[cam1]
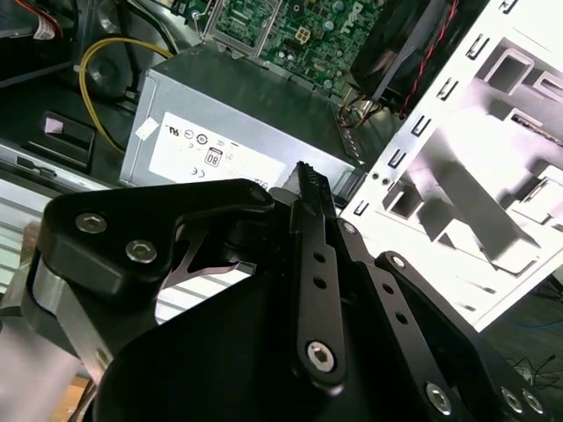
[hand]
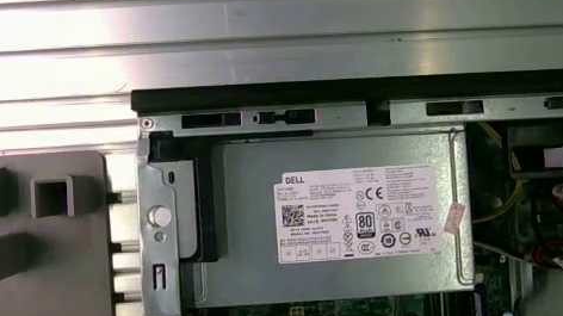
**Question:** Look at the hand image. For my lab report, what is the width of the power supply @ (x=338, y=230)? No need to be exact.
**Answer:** 0.08m

